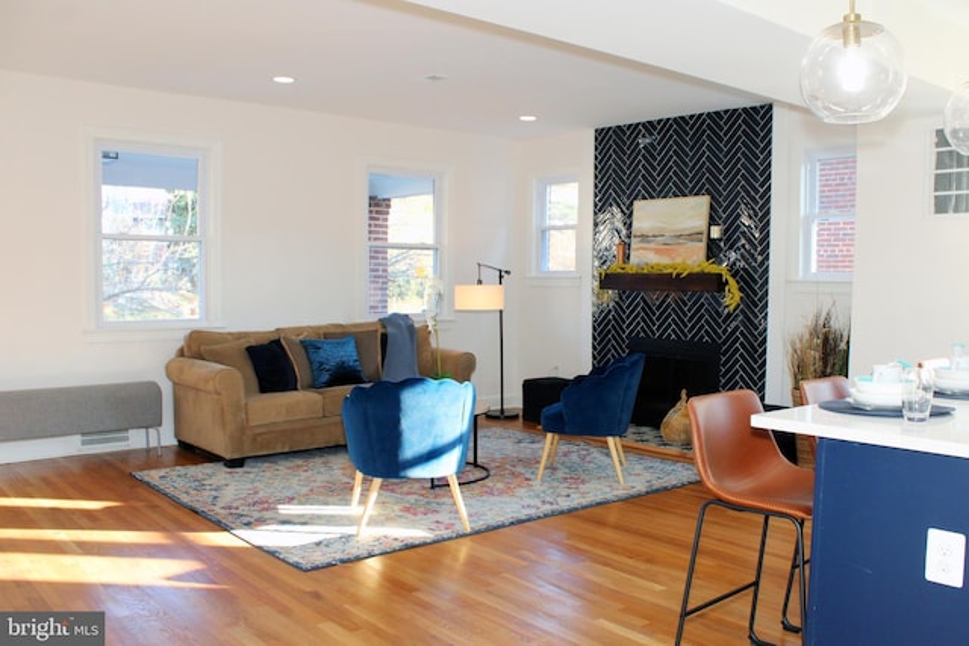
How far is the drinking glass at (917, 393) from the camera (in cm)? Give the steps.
Opposite edges: (918, 365), (917, 422)
Real size ≈ 16.8 cm
Size in pixels = sqrt((918 - 917)^2 + (422 - 365)^2) = 57 px
Focal length ≈ 920 px
Depth = focal length * real size / size in pixels = 920 * 16.8 / 57 = 271.2 cm
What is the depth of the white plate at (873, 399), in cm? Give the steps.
Opposite edges: (849, 398), (902, 398)
Real size ≈ 16.5 cm
Size in pixels = 902 - 849 = 53 px
Depth = focal length * real size / size in pixels = 920 * 16.5 / 53 = 286.4 cm
